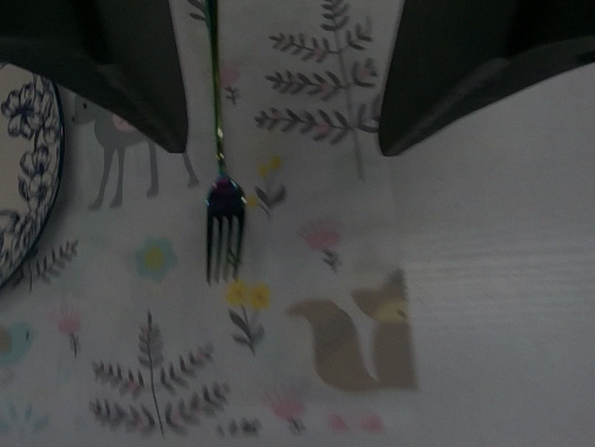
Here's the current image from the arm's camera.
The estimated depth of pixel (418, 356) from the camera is 0.26 m.
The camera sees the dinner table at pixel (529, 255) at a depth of 0.25 m.
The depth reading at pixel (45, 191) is 0.28 m.
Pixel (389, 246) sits 0.26 m from the camera.
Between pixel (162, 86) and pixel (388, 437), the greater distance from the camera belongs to pixel (388, 437).
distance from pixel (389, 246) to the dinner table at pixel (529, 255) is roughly 0.07 m
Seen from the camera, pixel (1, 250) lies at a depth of 0.29 m.
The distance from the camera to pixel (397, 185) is 0.26 m.
